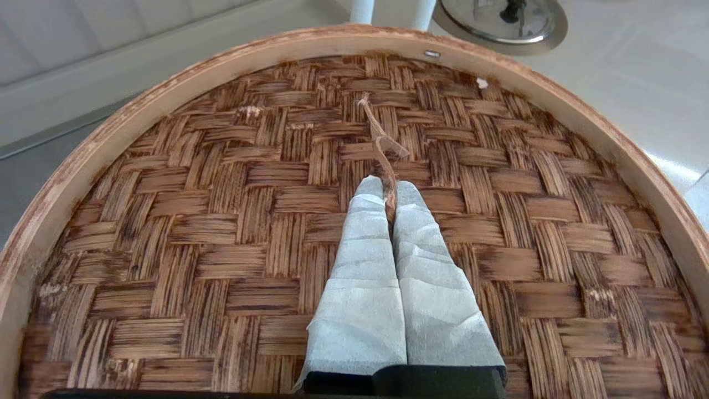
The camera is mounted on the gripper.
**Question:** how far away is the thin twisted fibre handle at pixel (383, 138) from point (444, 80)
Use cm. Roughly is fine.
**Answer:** Approximately 6 cm

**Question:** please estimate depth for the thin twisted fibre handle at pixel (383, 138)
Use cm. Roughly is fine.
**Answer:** Approximately 17 cm

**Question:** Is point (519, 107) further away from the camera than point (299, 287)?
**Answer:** Yes

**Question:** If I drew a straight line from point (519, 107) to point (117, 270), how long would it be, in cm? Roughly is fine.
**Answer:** Approximately 20 cm

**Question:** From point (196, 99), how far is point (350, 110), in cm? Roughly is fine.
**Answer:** Approximately 8 cm

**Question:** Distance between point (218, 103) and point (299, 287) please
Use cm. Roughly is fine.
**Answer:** Approximately 11 cm

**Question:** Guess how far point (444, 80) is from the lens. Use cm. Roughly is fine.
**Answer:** Approximately 20 cm

